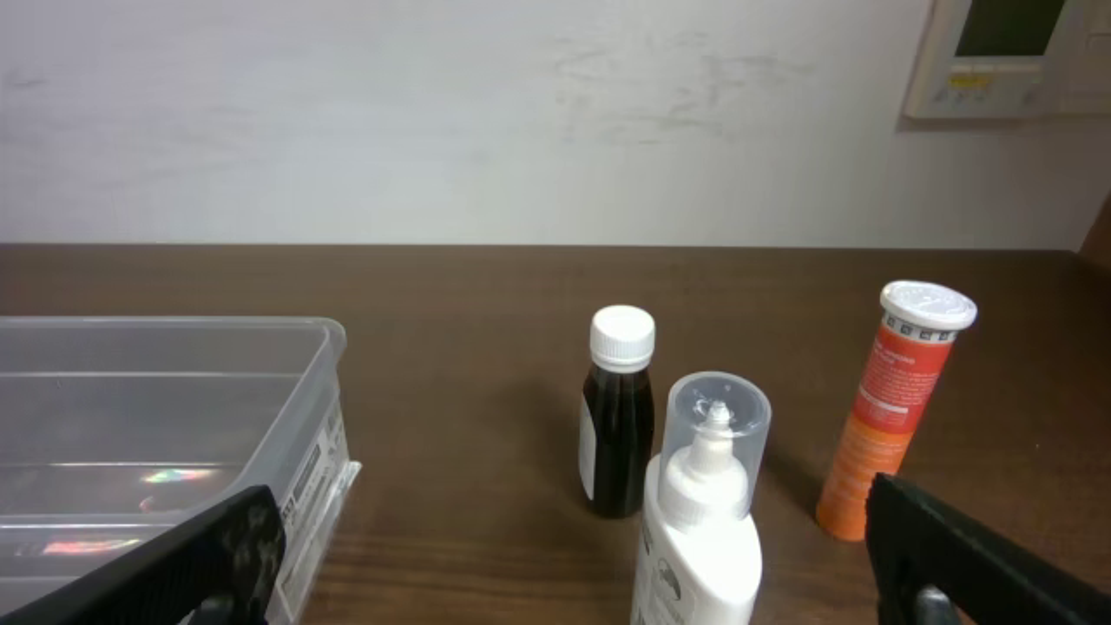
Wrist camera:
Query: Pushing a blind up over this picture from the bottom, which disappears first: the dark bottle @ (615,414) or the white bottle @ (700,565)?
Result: The white bottle.
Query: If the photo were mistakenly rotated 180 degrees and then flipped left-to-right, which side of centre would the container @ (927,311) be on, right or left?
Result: Right.
